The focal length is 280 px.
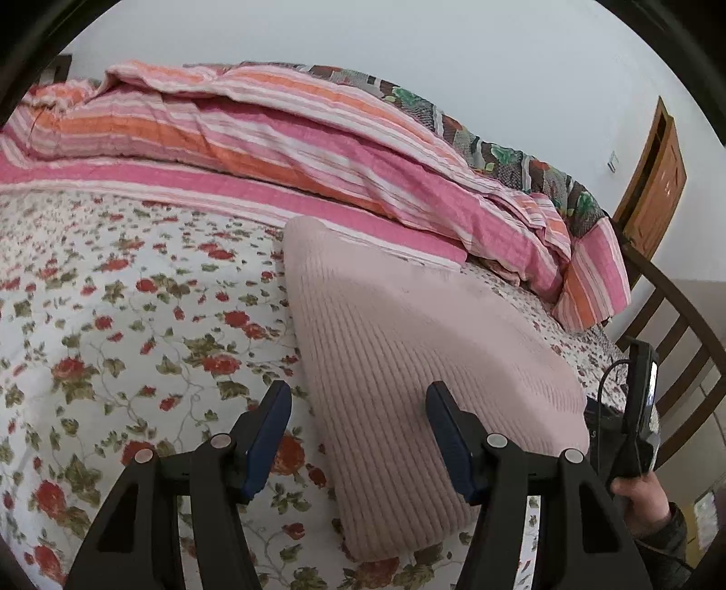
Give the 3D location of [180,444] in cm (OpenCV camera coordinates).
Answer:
(-8.4, 6.1, 10.1)

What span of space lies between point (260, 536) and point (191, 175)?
0.444 meters

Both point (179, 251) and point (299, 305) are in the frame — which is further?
point (179, 251)

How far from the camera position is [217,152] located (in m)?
0.321

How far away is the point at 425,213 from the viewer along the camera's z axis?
0.448 metres

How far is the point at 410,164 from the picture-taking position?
39.6 cm

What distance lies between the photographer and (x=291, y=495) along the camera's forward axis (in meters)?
0.106

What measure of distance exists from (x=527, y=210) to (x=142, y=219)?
2.258ft

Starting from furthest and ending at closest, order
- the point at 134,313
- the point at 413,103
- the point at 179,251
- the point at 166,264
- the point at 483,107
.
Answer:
the point at 483,107 > the point at 413,103 > the point at 179,251 > the point at 166,264 > the point at 134,313

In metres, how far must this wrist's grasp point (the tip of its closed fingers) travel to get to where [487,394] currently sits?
0.073

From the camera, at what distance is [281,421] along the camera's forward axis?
9.8 cm

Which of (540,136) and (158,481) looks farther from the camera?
(540,136)

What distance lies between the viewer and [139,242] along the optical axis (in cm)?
19.8

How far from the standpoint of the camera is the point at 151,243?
206 mm

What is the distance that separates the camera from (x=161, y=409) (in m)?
0.109

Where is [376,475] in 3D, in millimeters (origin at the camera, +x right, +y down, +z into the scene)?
(7, 66, 102)

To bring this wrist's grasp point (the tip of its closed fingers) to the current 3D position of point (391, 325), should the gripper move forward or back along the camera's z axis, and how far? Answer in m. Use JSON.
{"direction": "forward", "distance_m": 0.041}

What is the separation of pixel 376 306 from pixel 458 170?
15.37 inches

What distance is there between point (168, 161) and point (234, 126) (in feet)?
0.444

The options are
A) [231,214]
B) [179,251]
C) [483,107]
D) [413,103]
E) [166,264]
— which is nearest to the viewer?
[166,264]

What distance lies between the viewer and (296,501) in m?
0.105

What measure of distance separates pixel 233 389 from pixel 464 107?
0.749 meters

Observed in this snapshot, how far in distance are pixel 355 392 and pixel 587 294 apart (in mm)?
637

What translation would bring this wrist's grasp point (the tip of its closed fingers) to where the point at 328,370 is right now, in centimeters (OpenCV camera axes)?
(-1.6, -0.6, 1.4)

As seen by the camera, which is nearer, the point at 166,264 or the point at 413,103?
the point at 166,264

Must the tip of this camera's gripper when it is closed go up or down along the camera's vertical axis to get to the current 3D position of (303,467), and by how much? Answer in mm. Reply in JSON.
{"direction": "down", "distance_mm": 39}

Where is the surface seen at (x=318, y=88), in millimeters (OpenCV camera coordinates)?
(-65, -366, 335)
